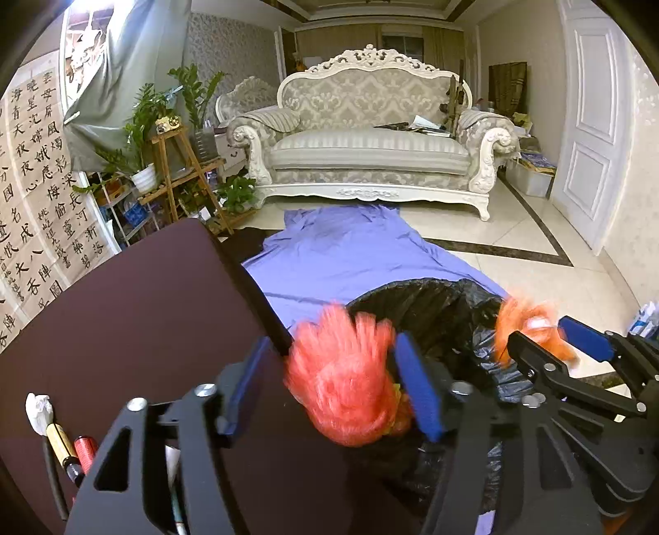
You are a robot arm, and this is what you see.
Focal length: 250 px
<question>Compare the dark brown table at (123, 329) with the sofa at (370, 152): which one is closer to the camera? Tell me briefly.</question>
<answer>It's the dark brown table.</answer>
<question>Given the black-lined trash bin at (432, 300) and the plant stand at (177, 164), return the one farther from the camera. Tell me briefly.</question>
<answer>I think the plant stand.</answer>
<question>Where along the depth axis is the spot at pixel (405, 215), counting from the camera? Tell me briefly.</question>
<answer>150.9 cm or so.</answer>
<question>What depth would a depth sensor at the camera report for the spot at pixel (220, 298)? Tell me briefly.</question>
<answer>About 21.4 cm from the camera.</answer>
